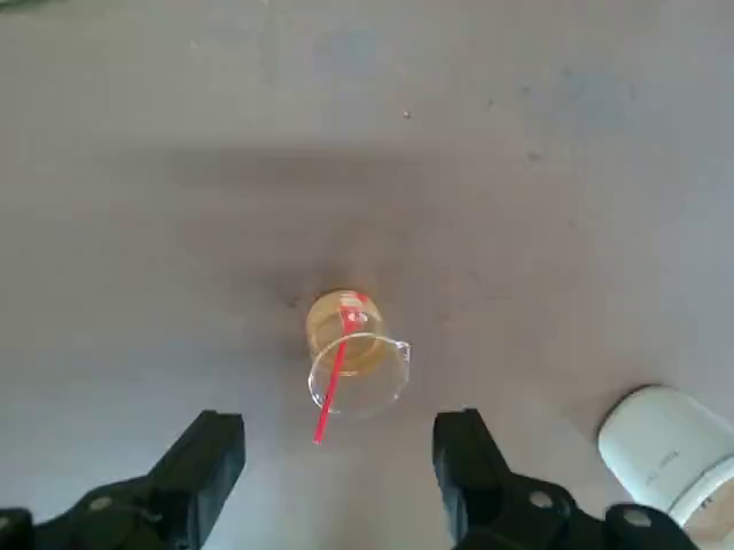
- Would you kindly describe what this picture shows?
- A dark two-jawed gripper is reaching toward a small clear beaker holding a yellowish liquid and a red stick on a plain grey surface, with a white cylindrical container off to the right.
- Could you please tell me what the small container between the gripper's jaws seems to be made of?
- It seems to be made of clear glass or transparent plastic.
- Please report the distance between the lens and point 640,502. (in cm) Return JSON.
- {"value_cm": 47.9}
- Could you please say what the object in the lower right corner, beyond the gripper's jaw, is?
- It is a white, cylindrical container that looks like a cup or tub.
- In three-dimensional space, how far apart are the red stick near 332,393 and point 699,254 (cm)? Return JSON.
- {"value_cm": 41.7}
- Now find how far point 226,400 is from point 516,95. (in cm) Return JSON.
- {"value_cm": 38.9}
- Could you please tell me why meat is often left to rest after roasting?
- Resting lets the juices settle back through the meat, so less is lost when it is carved.
